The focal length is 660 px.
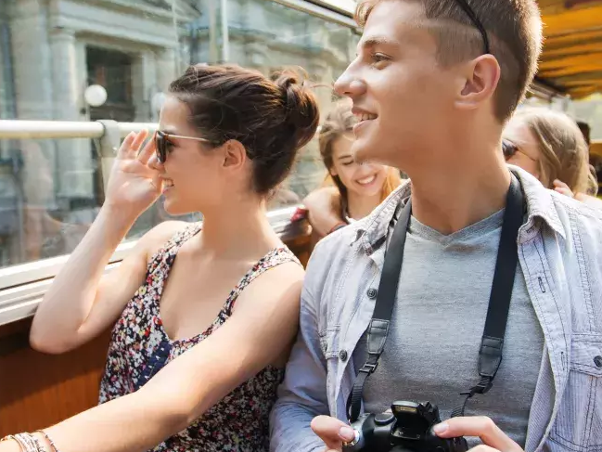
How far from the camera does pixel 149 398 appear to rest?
46.0 inches

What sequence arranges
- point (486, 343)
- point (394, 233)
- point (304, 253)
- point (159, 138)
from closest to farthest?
point (486, 343) < point (394, 233) < point (159, 138) < point (304, 253)

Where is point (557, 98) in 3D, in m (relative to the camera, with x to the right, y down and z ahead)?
(2.49, -1.26, 6.92)

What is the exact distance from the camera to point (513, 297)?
46.6 inches

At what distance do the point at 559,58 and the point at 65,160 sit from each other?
3.66 m

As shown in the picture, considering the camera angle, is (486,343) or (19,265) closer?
(486,343)

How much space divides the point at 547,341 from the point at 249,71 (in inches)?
41.8

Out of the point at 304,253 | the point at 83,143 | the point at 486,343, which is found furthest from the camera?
the point at 304,253

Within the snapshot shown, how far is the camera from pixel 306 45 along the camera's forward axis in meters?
4.37

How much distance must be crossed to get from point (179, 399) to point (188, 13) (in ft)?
7.45

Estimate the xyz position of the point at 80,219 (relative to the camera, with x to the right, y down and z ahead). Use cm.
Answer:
(-82, -2, 235)

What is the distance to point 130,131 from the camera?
2.15 metres

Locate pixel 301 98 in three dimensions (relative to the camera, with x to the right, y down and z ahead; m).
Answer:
(0.00, -0.36, 1.88)

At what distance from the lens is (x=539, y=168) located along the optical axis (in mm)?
2612

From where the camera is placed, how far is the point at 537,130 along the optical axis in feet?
8.70

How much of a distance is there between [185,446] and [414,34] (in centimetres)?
103

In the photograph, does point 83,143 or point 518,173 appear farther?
point 83,143

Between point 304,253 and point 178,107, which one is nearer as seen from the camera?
point 178,107

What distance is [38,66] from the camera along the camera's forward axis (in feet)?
8.27

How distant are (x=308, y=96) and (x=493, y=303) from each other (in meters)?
0.95

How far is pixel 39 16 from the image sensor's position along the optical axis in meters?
2.55

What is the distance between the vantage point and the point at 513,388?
115cm

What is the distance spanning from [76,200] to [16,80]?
0.54 m
